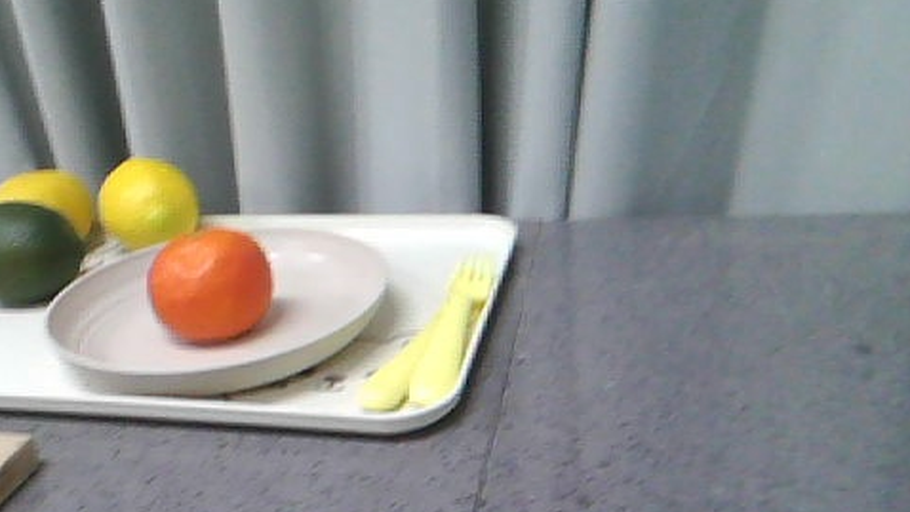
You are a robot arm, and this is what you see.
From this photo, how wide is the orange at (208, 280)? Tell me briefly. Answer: Just about 6.8 centimeters.
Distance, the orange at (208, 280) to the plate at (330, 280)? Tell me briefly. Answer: ~11.9 centimeters
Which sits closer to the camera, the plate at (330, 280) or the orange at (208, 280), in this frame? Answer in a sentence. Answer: The orange is in front.
